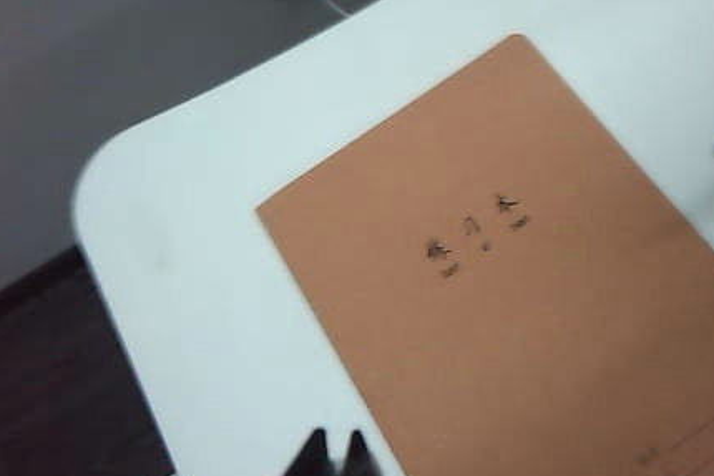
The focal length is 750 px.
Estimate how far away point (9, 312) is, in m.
1.203
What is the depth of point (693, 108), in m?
0.389
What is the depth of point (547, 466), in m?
0.340
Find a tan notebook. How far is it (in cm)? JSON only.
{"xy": [580, 387], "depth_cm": 34.9}
